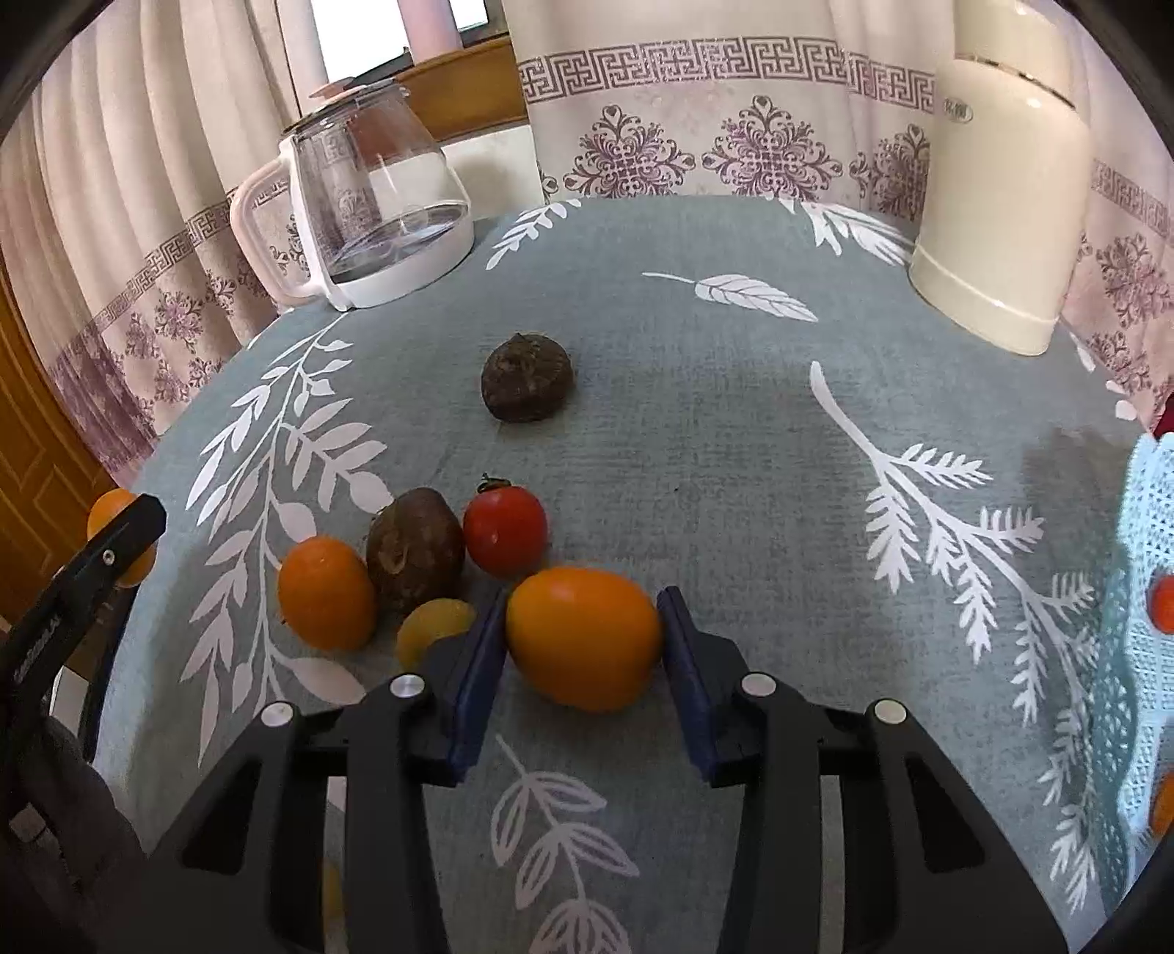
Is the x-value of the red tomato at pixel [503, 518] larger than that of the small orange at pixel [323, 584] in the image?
Yes.
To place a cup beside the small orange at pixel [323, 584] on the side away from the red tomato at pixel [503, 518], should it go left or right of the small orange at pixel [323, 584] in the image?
Left.
